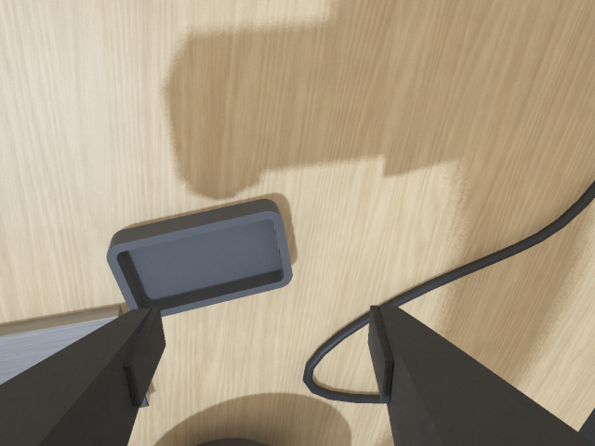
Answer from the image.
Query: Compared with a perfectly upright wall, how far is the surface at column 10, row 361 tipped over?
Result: 90°.
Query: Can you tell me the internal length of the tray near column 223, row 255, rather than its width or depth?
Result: 0.067 meters.
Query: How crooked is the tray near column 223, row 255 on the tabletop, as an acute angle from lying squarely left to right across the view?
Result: 8°.
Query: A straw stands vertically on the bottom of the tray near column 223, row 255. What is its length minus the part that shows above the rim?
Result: 0.008 meters.
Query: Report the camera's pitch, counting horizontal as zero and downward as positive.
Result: 58°.
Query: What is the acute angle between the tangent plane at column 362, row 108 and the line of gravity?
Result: 90°.
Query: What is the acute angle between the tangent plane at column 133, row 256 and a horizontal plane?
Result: 0°.
